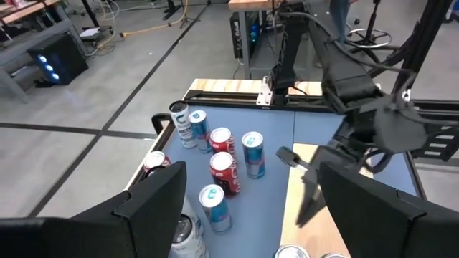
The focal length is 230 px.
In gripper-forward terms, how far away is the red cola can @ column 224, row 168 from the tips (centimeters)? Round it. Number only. 38
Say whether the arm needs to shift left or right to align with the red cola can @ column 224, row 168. left
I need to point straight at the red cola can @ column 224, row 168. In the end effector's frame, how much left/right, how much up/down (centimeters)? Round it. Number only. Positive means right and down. (-3, 21)
